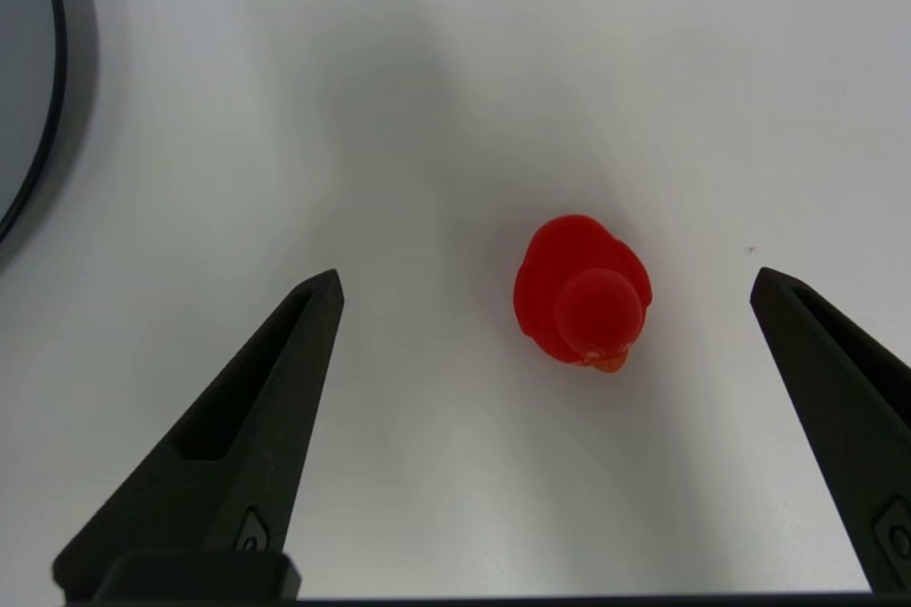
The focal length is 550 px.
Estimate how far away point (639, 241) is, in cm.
20.7
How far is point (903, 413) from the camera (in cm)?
8.2
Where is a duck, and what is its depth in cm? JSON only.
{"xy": [584, 292], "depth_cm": 16.9}
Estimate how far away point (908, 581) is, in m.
0.07
